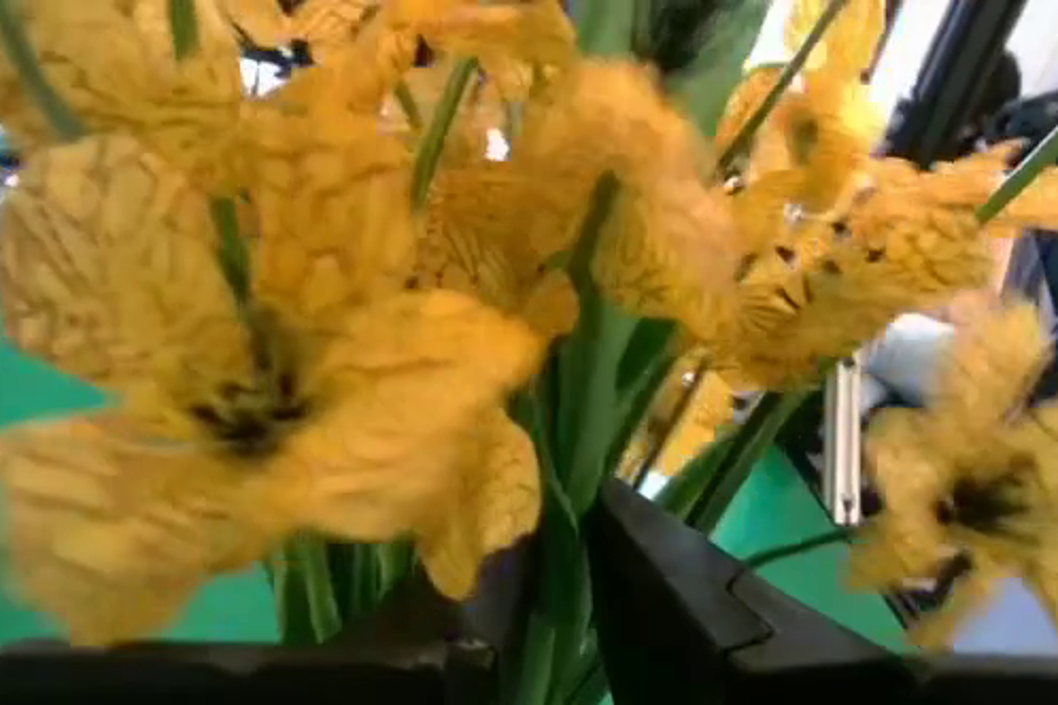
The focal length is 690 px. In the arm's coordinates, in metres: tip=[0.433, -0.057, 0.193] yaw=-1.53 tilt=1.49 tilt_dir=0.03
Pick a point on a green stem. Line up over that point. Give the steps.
Green stem: pixel (45, 102)
Spot straight below the gripper: (548, 509)
Error right in the picture ≈ -0.068 m
Error up in the picture ≈ -0.013 m (measured in the arm's xy plane; from this camera angle, the point appears above the landing spot)
Picture right, in the arm's axes = (cos(yaw), sin(yaw)) = (cos(-1.53), sin(-1.53)) = (0.041, -0.999)
Picture up, in the arm's axes = (-sin(yaw), cos(yaw)) = (0.999, 0.041)
Move = error right × picture right + error up × picture up = -0.068 × (0.041, -0.999) + (-0.013) × (0.999, 0.041) = (-0.016, 0.067) m
New position = tip + move = (0.433, -0.057) + (-0.016, 0.067) = (0.417, 0.010) m
Length of the move = √((-0.016)² + 0.067²) = 0.069 m
Lined up before the move (within 0.02 m)? 0.069 ≥ 0.02, so no
